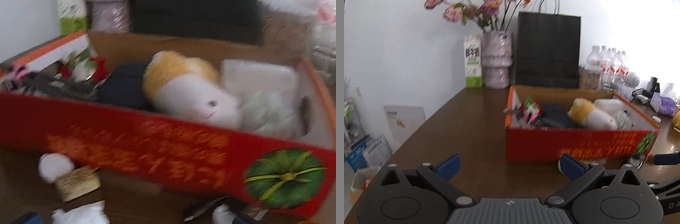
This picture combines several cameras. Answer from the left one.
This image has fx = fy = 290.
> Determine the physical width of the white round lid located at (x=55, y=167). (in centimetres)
3.0cm.
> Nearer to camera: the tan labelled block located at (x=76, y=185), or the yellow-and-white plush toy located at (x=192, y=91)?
The tan labelled block.
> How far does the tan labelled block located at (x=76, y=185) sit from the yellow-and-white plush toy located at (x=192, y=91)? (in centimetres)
13.6cm.
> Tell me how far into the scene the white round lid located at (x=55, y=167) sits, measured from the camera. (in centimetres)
24.8cm.
